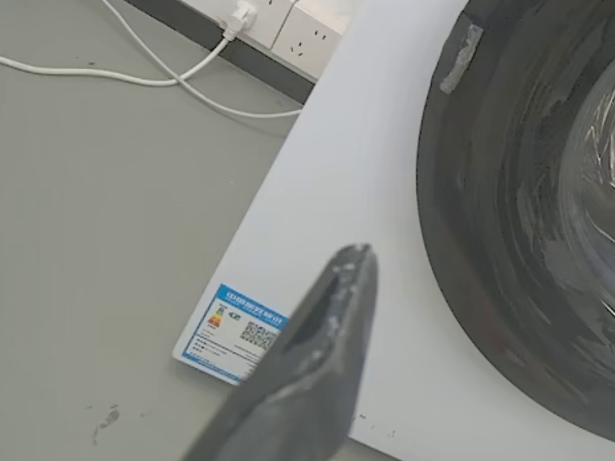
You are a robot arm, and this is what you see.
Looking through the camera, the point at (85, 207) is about 84.6 cm away.
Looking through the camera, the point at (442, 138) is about 42.7 cm away.
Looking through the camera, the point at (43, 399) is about 66.3 cm away.
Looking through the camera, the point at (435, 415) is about 63.5 cm away.
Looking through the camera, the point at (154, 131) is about 99.5 cm away.
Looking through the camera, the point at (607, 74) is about 39.7 cm away.
